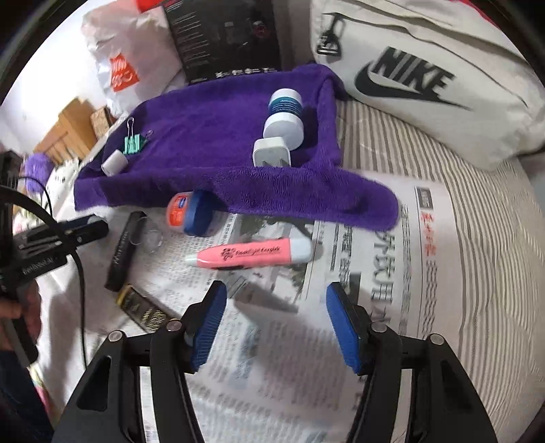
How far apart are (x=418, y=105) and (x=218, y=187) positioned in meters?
0.230

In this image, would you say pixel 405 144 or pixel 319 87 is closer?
pixel 405 144

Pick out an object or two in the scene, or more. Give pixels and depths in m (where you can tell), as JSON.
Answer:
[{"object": "pink highlighter", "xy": [252, 254], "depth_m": 0.132}, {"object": "white Nike bag", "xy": [425, 78]}, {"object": "orange-and-blue jar", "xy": [191, 212], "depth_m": 0.145}]

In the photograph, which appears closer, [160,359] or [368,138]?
[160,359]

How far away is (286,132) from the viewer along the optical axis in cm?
16.4

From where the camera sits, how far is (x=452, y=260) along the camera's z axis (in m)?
0.112

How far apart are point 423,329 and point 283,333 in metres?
0.091

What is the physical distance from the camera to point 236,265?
134 millimetres

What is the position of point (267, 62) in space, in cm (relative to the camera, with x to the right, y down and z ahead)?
(-1.6, -30.3, 28.4)

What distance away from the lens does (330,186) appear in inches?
4.86

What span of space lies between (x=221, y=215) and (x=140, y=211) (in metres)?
0.086

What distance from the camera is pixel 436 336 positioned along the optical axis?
2.35 inches

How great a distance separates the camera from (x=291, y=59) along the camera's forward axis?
0.319 meters

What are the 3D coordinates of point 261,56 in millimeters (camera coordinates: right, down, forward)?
(-28, -310, 274)

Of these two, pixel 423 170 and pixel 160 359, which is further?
pixel 423 170

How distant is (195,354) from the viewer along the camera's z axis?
64 mm

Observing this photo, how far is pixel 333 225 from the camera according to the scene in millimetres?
146

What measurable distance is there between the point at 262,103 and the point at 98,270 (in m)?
0.281
